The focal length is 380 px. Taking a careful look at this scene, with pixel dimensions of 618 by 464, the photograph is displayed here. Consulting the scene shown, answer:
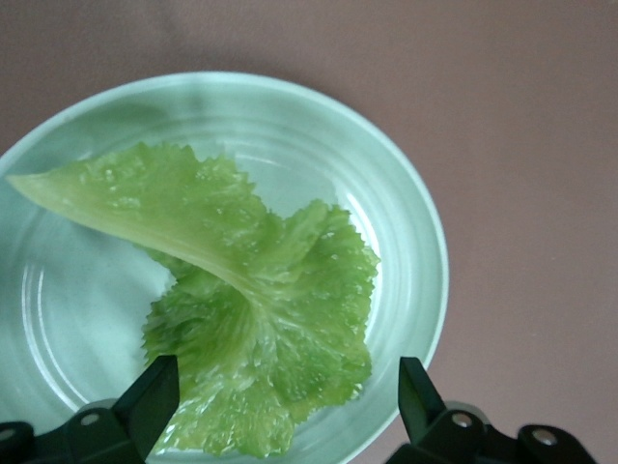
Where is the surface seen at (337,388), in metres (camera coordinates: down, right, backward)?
(0.066, 0.011, -0.163)

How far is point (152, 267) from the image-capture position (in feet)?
0.511

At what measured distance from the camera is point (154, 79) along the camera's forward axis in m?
0.116

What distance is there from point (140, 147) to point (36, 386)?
10.6 centimetres

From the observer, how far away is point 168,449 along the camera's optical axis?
0.169m

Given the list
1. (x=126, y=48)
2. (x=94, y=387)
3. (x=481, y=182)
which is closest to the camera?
(x=126, y=48)

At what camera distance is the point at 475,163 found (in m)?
0.196

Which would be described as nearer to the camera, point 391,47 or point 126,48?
point 126,48

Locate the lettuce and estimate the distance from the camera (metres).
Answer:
(256, 314), 0.150 metres

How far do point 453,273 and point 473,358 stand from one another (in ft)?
0.217

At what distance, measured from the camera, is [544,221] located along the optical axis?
0.222 metres

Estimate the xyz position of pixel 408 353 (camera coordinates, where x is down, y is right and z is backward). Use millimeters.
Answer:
(62, 51, -196)

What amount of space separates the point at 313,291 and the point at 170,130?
82mm

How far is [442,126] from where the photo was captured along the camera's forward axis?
18.3 centimetres

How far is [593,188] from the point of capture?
22.5cm

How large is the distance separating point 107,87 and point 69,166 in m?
0.040

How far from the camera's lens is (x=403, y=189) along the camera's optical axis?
167mm

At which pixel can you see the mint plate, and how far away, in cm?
(410, 213), 17.3 cm

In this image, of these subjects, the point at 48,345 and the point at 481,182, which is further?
the point at 481,182
